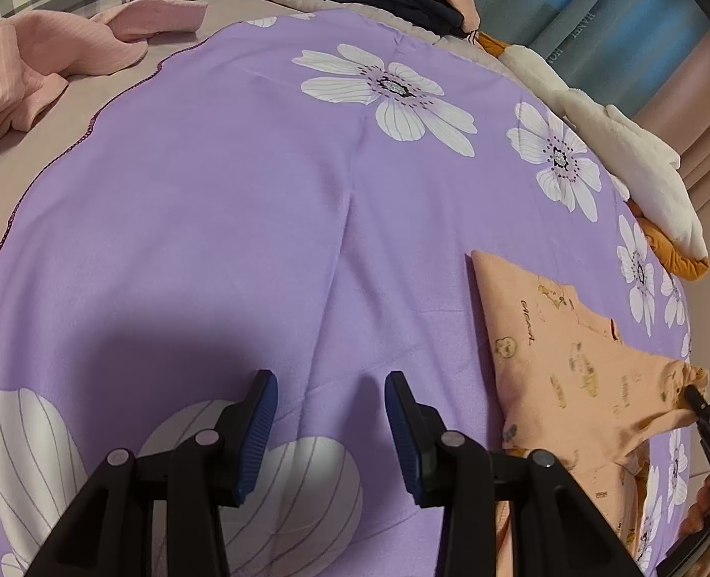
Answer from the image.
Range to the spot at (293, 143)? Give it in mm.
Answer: 188 mm
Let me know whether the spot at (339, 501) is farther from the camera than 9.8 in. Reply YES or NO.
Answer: NO
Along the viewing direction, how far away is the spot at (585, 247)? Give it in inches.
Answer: 13.7 in
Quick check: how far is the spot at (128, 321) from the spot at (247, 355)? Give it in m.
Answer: 0.052 m
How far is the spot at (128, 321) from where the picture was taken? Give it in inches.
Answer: 3.9 in
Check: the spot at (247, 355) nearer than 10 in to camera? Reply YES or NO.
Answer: YES
